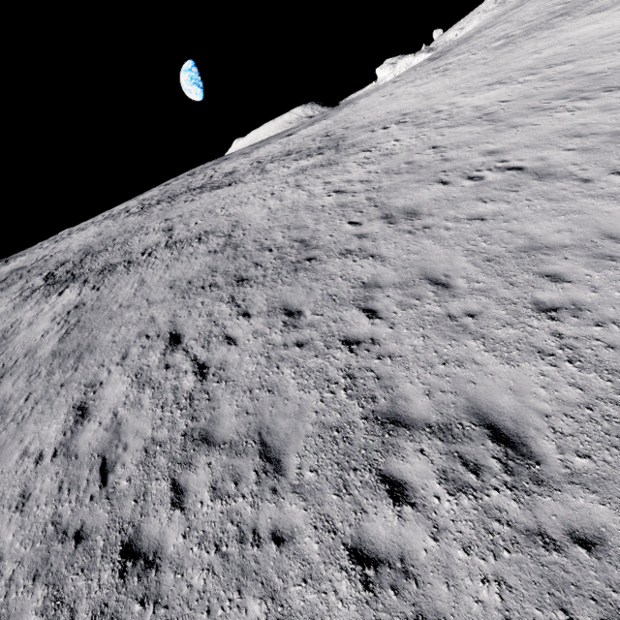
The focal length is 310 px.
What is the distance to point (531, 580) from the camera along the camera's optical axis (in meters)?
3.81

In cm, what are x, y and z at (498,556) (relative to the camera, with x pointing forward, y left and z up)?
(405, -246, -322)

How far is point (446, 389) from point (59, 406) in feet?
35.5

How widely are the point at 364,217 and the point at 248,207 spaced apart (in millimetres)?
9143

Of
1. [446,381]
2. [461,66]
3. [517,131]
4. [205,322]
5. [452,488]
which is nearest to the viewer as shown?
[452,488]

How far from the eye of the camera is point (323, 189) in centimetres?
1623

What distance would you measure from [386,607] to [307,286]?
7638 mm

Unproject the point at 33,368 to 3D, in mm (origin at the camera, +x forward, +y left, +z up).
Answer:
(11797, 10525, -2230)

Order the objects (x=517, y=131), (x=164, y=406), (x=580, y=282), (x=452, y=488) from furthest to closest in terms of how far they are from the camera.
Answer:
1. (x=517, y=131)
2. (x=164, y=406)
3. (x=580, y=282)
4. (x=452, y=488)

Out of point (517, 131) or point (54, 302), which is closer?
point (517, 131)

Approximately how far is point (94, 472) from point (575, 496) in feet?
29.8

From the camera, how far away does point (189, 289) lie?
41.8 feet

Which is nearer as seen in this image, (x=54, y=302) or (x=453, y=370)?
(x=453, y=370)

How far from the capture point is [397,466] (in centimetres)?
522

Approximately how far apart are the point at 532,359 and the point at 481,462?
2279 millimetres

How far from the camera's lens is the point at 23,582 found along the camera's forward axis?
564 centimetres

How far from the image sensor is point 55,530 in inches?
246

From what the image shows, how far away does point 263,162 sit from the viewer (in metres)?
29.4

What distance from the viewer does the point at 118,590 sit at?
509cm

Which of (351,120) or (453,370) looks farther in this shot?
(351,120)

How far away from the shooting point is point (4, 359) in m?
13.3

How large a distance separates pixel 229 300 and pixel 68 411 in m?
5.66

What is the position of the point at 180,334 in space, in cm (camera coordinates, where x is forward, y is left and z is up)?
(1030, 430, -82)
